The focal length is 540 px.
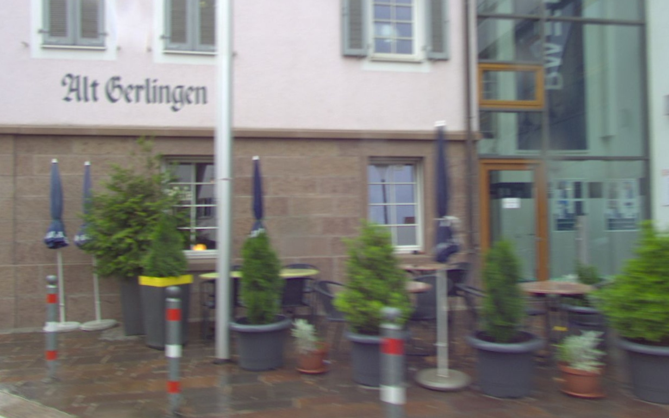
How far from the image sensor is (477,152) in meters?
8.29

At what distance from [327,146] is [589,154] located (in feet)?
14.2

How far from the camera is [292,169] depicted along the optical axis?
7832 millimetres

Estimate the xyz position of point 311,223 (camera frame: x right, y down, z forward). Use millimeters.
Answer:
(-334, 202, 7846)

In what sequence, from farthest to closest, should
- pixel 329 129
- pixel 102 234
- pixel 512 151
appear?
pixel 512 151
pixel 329 129
pixel 102 234

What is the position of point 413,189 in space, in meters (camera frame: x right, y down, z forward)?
(1.29, -0.32, 8.78)

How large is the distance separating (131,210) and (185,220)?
2.13ft

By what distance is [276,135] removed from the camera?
7801 millimetres

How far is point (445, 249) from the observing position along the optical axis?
4.25 metres

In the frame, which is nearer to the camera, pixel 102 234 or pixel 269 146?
pixel 102 234

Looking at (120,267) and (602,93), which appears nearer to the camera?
(120,267)

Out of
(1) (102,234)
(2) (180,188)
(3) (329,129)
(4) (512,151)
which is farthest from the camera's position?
(4) (512,151)

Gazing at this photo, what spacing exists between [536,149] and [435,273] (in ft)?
19.3

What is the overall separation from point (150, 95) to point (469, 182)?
188 inches

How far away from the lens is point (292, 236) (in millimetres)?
7794

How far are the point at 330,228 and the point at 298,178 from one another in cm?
84

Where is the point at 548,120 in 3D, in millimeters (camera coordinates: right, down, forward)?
(4028, -1618, 10113)

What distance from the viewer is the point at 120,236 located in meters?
6.41

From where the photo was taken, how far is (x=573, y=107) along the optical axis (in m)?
10.3

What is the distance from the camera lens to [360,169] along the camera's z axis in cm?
798

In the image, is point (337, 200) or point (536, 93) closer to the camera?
point (337, 200)

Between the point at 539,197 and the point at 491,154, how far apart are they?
2.19 m

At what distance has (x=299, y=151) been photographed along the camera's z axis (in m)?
7.84
